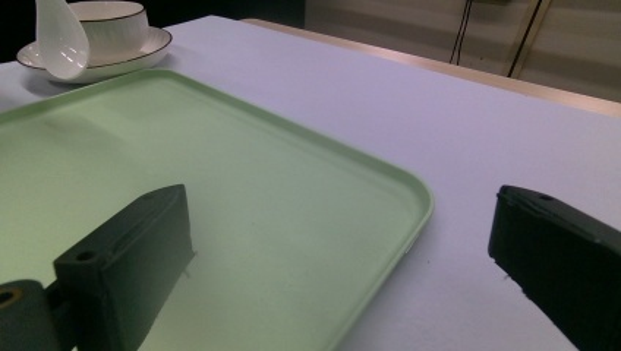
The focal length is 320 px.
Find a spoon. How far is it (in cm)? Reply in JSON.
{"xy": [60, 35], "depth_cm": 30.2}
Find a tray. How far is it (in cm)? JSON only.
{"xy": [309, 214], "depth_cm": 21.4}
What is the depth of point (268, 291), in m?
0.17
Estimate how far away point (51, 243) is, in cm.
19.7
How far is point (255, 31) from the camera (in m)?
0.56
